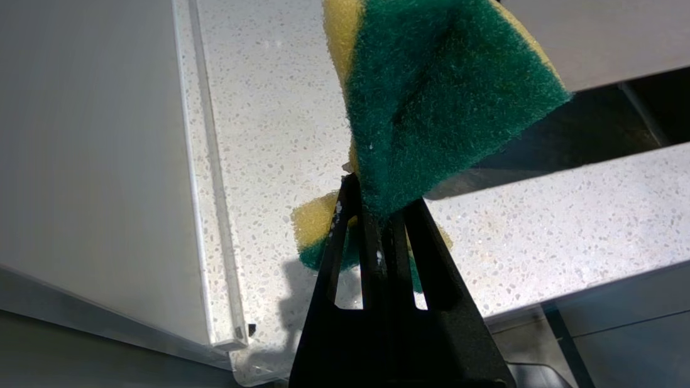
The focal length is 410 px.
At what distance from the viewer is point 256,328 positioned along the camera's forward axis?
289 millimetres

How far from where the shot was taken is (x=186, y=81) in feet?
1.169

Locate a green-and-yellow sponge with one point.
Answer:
(440, 88)

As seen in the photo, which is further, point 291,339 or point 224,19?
point 224,19

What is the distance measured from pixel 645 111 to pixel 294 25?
372mm

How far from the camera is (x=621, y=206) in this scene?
0.342 metres

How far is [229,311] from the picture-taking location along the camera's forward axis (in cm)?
28.7

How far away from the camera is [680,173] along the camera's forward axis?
1.179 feet

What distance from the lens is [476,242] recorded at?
1.058 ft

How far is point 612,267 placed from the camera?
0.317m

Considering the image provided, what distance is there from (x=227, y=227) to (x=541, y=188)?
0.262 meters

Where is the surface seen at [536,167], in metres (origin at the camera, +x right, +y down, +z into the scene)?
(0.169, -0.023, 0.359)

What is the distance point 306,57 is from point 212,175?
162mm

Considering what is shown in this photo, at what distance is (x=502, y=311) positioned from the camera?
298 mm

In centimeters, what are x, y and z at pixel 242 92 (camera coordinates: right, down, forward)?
(-9.6, -9.5, 38.2)

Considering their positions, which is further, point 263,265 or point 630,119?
point 630,119

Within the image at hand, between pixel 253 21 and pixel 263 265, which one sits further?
pixel 253 21

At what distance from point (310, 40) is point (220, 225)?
220mm
